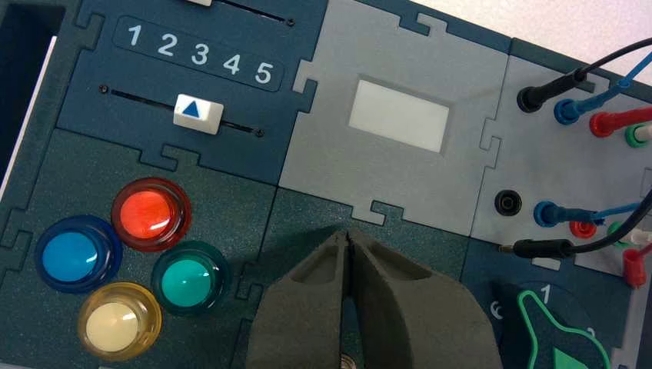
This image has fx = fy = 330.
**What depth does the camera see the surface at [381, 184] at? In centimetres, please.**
The camera's distance to the surface at [381, 184] comes out to 16 centimeters.

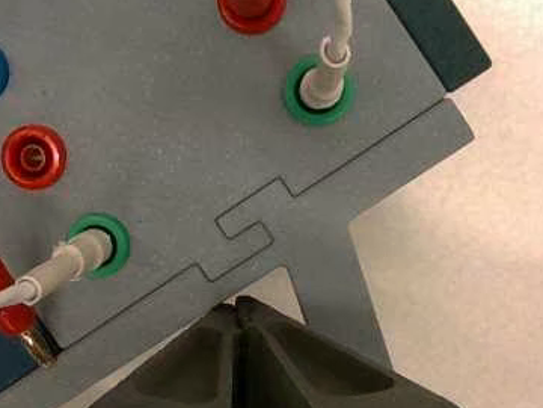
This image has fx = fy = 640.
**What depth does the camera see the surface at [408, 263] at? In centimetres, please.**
The camera's distance to the surface at [408, 263] comes out to 20 centimeters.

